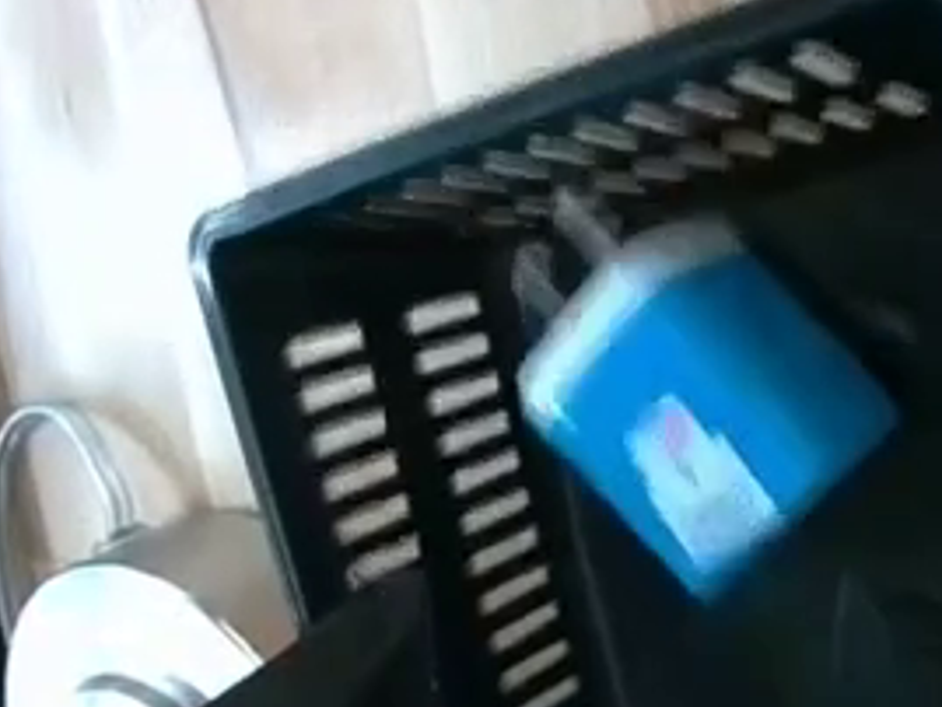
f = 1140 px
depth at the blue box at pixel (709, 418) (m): 0.14
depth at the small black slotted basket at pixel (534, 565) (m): 0.19
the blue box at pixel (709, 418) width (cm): 4
